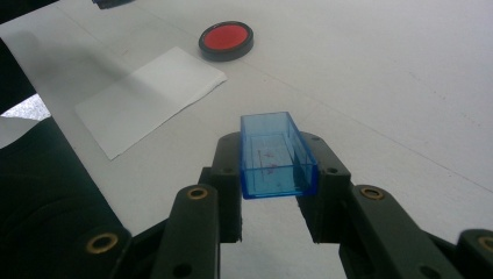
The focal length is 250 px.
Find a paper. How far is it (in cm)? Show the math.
Position in the image: (122, 113)
Endpoints: (92, 133), (198, 60)
Apparent size = √((198 − 92)² + (133 − 60)²) = 129 px
Real size ≈ 14.5 cm
Distance = focal length × real size ÷ apparent size = 250 × 14.5 ÷ 129 = 28.1 cm
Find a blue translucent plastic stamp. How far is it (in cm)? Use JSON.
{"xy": [279, 171], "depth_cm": 8.0}
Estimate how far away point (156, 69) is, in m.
0.32
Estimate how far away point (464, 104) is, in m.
0.22
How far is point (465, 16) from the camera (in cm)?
29.1
